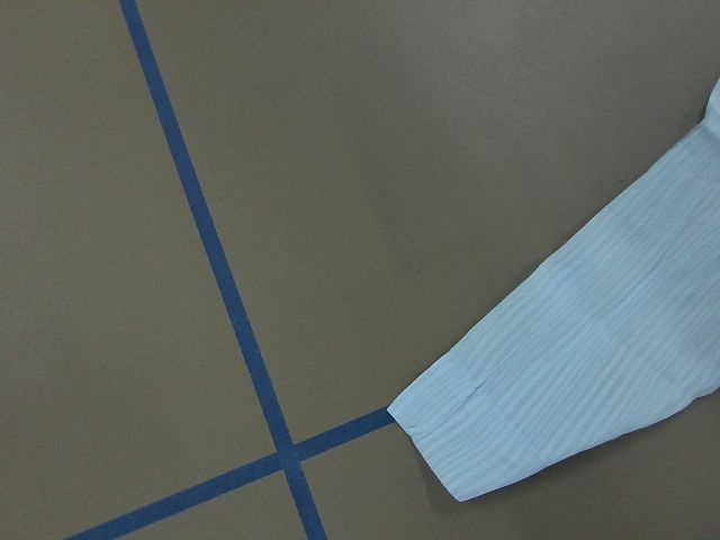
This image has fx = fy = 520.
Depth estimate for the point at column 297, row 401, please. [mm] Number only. 296
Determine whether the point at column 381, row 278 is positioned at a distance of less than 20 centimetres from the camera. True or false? False
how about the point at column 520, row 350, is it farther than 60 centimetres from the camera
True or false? False
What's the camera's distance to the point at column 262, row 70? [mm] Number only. 336
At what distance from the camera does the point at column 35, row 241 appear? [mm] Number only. 306
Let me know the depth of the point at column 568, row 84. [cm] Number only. 34.6
